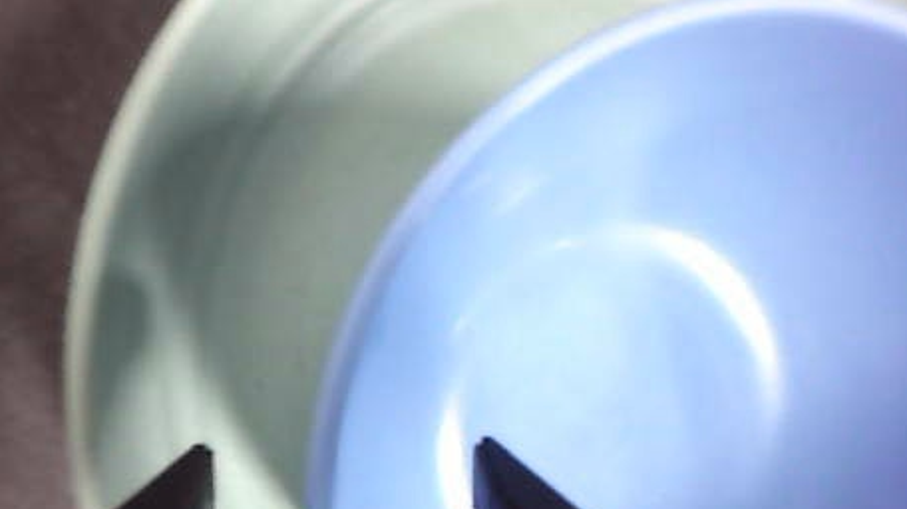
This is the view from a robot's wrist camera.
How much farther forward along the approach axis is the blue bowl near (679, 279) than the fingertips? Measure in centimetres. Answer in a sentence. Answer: The approach depth from the fingertips to the blue bowl near (679, 279) is about 6.1 centimetres.
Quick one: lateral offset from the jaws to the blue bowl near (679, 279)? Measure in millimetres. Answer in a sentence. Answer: The off-center distance of the blue bowl near (679, 279) from the gripper centerline is 65 millimetres to the right.
